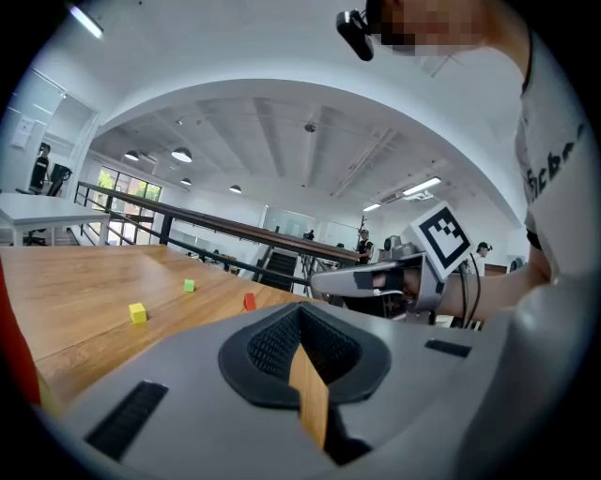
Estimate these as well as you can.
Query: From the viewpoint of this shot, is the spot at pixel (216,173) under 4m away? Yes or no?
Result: No.
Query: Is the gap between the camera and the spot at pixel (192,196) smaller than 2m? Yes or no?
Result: No.
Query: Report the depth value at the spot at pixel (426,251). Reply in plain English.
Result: Its depth is about 0.11m.
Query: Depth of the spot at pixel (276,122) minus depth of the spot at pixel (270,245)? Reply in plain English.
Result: Close to 1.93m.
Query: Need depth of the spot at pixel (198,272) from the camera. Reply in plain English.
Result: Approximately 0.52m.
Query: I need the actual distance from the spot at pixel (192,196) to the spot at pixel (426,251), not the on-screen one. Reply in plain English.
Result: approx 6.93m
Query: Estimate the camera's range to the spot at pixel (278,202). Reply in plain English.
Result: Estimated at 5.48m.
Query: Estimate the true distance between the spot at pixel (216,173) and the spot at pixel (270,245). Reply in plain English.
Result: Estimated: 6.05m.
